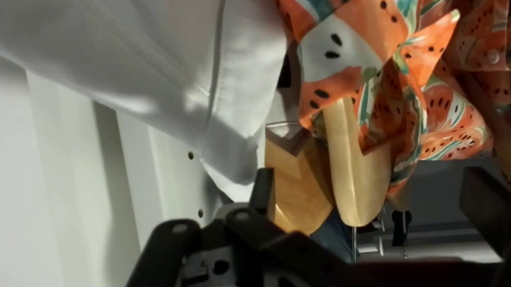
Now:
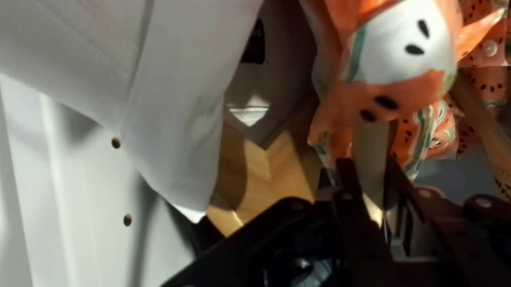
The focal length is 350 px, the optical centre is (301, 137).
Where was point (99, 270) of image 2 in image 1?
hidden
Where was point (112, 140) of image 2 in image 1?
[188, 153]
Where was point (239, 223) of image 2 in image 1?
[280, 212]
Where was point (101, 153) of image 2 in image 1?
[183, 162]
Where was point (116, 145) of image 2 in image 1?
[191, 156]
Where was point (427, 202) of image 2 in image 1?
on the gripper
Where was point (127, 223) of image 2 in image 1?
[200, 215]
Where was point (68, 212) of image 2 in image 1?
[167, 205]
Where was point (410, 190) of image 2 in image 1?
on the gripper
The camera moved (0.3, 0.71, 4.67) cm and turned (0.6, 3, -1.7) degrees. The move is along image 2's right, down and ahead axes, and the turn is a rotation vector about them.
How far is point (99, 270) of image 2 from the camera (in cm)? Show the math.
Same point in image 1: hidden, so can't triangulate
Estimated depth ≈ 12.4 cm
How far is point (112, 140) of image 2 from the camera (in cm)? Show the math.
Same point in image 1: (188, 153)
Lens distortion: small
Corrected for the turn = (188, 153) rotated by (-0.6, -3, 1.7) degrees = (167, 153)
Parallax in x = 167 - 112 = 55 px
Pixels from centre = 167 - 301 = -134 px
Depth = (focal length × move right - pixels from centre × move ahead) / parallax = (350 × 0.3 - (-134) × 4.67) / 55 = (105 - (-625.78)) / 55 = 730.78 / 55 = 13.3 cm
